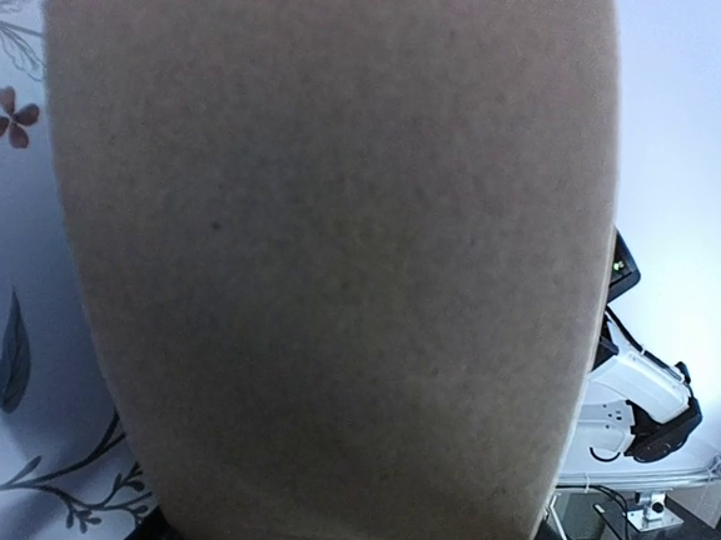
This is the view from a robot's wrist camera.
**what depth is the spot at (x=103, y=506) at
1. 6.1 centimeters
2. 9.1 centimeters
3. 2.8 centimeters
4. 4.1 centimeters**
2

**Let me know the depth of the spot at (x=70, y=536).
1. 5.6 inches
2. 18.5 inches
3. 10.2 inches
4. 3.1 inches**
4

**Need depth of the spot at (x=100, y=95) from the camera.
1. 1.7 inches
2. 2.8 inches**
1

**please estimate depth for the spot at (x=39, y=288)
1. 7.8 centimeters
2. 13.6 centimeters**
1

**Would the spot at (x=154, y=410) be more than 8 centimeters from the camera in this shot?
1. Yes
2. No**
2

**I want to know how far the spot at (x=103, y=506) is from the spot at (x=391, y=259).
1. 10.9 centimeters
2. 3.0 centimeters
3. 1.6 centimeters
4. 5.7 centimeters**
1

